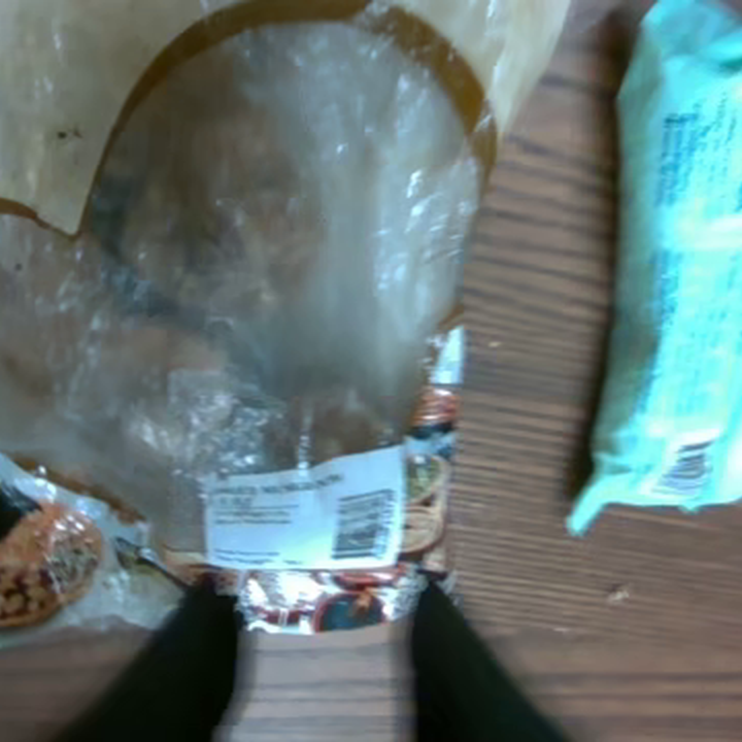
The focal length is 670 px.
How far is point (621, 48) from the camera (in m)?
0.142
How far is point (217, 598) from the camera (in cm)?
8.5
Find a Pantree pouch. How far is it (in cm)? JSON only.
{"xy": [190, 167], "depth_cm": 12.1}
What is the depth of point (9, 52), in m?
0.111
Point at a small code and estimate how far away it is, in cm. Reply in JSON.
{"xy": [365, 508], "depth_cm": 16.6}
